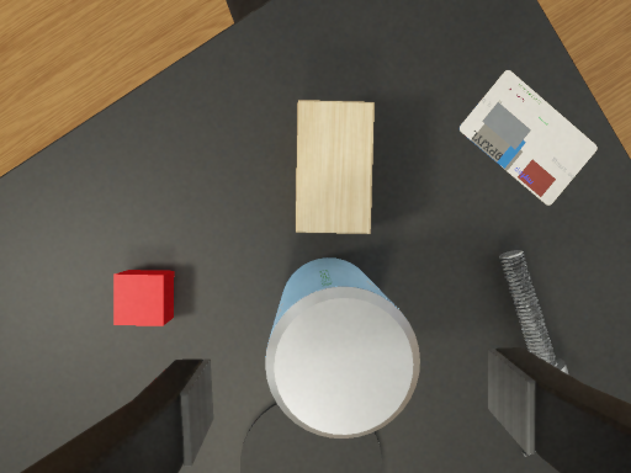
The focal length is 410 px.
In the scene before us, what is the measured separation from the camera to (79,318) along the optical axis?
28.9 cm

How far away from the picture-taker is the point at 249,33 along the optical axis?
28.1cm

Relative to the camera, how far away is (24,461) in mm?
294

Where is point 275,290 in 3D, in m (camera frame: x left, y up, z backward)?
(0.028, -0.038, -0.291)

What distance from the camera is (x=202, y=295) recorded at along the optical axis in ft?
0.951

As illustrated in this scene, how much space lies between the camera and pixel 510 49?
285 mm

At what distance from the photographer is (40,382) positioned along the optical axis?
291 mm

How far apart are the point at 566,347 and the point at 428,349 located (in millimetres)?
101

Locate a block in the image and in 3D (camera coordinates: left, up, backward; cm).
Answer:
(334, 166), at (-1.1, 3.9, -22.9)

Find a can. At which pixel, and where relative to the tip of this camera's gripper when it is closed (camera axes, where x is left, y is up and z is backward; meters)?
(340, 352), offset (0.000, -0.002, -0.041)

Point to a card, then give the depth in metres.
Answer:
(528, 137), 0.288 metres

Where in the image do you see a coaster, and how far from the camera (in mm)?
(305,448), 294 mm

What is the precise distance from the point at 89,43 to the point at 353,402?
107.1cm

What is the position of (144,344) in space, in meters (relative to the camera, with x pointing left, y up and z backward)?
(0.121, -0.077, -0.291)

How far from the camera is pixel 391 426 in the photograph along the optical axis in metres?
0.298

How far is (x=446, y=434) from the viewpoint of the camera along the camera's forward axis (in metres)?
0.299

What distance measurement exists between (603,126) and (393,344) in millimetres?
242

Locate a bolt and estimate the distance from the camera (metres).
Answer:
[529, 308], 0.277 metres

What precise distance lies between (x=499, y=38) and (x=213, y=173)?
22.0 centimetres
